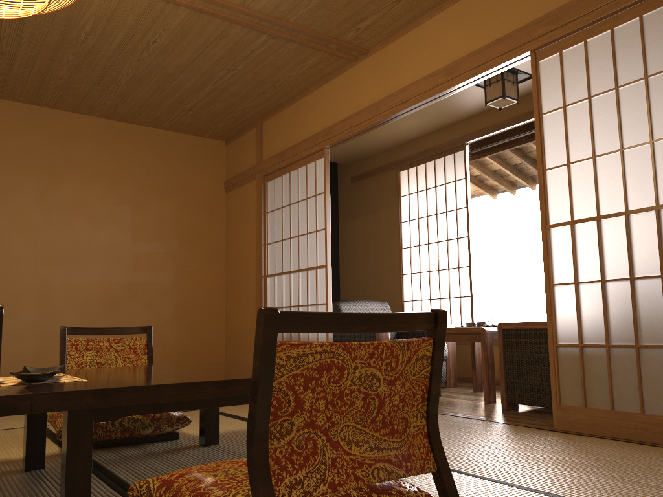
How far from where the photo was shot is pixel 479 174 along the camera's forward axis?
7057mm

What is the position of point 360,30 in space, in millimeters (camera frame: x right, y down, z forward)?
(194, -1545, 3866)

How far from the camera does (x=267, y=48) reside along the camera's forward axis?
4.09m

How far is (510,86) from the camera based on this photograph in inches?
160

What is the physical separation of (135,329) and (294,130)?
7.90ft

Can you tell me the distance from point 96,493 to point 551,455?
65.0 inches

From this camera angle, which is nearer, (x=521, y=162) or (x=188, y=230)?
(x=188, y=230)

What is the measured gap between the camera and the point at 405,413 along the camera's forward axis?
1.26 m

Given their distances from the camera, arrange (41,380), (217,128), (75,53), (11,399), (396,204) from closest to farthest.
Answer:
(11,399)
(41,380)
(75,53)
(217,128)
(396,204)

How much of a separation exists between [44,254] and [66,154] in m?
0.92

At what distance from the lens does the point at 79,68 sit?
435cm

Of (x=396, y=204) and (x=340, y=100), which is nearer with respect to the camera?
(x=340, y=100)

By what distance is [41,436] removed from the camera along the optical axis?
7.13 feet

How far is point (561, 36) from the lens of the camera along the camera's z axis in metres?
2.87

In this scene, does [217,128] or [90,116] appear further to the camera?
[217,128]

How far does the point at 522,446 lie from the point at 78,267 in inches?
162

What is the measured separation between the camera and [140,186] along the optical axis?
5.49 m

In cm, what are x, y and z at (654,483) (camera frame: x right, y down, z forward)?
(103, 71, 182)

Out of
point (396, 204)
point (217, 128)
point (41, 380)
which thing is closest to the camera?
point (41, 380)

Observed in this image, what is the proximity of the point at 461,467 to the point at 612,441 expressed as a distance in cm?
86

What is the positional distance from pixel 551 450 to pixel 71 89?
4.43 m

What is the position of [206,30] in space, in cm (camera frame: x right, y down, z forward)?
(-83, -153, 383)

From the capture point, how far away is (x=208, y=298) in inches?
227
